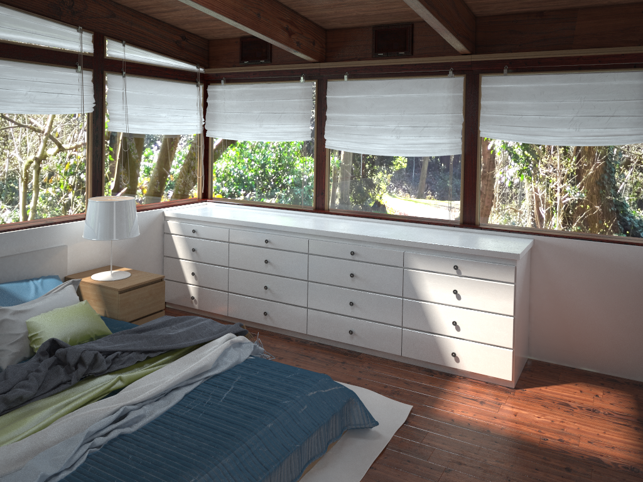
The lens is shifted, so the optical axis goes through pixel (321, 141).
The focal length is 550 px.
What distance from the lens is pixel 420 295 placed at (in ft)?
12.5

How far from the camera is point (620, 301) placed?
3.72 meters

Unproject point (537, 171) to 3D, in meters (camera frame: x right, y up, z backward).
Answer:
(1.62, -0.22, -4.09)

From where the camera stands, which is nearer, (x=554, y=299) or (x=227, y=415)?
(x=227, y=415)

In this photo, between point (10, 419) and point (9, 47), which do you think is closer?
point (10, 419)

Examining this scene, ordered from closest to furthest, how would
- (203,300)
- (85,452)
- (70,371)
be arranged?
(85,452) → (70,371) → (203,300)

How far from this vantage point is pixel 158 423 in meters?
2.47

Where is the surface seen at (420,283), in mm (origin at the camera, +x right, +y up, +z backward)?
(685, -983, -3797)

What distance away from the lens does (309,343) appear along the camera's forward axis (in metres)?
4.22

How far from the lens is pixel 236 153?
18.0ft

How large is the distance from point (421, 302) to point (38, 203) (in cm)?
289

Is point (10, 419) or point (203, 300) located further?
point (203, 300)

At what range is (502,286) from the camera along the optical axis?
3528 millimetres

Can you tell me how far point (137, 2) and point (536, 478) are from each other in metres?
4.30

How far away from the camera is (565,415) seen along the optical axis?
320 cm

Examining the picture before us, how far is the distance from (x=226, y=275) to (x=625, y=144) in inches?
127

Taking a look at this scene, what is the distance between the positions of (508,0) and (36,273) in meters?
3.91

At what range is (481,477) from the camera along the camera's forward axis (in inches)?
103

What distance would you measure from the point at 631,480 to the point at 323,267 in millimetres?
2242

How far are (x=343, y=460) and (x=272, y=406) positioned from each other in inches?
18.3

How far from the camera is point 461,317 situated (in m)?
3.66

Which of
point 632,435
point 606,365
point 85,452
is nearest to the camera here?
point 85,452

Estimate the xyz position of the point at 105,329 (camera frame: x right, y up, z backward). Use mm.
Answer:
(-1348, -1173, -3425)
